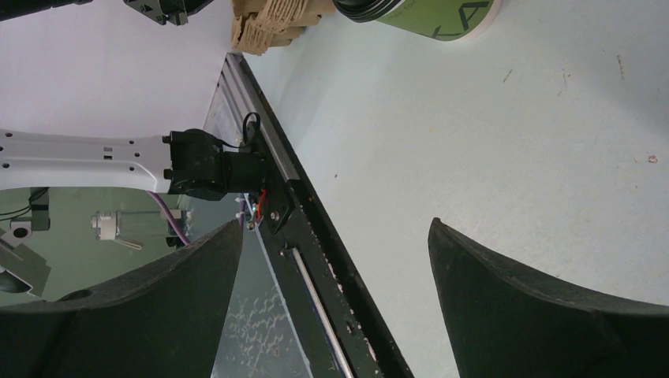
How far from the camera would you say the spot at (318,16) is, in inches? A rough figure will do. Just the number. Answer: 17
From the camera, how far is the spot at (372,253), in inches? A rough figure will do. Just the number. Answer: 14
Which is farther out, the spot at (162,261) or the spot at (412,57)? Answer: spot at (412,57)
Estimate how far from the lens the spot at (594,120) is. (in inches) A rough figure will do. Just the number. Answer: 8
